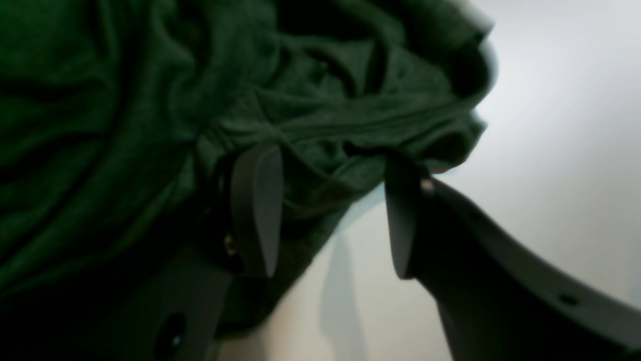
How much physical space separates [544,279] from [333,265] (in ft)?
0.378

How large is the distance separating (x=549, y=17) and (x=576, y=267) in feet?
0.496

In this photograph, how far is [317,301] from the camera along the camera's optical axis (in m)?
0.158

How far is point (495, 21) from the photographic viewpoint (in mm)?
178

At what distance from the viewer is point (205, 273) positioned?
0.078 meters

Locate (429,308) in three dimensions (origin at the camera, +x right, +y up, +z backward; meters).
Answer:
(0.060, -0.070, -0.162)

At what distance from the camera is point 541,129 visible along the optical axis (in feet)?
0.568

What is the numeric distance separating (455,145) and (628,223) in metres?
0.120

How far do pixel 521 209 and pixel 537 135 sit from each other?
0.149 ft

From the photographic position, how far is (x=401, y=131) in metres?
0.147

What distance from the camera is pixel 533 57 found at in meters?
0.178

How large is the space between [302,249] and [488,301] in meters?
0.094

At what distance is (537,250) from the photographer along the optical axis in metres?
0.166

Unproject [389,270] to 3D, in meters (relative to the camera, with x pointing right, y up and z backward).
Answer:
(0.038, -0.049, -0.162)

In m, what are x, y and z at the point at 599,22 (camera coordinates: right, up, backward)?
(0.175, 0.099, -0.183)

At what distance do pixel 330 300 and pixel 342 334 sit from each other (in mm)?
19

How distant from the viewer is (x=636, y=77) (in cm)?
18.1

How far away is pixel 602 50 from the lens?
18.1 cm
